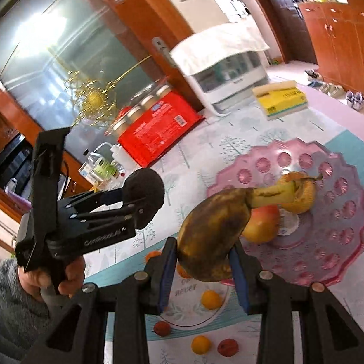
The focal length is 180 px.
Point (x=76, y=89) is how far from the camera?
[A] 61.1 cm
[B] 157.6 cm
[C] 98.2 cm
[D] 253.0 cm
[A] 61.1 cm

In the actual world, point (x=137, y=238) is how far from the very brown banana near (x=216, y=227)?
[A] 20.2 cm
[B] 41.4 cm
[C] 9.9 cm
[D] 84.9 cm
[B] 41.4 cm

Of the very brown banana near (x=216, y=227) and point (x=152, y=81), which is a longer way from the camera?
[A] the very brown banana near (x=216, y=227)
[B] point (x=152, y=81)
[B] point (x=152, y=81)

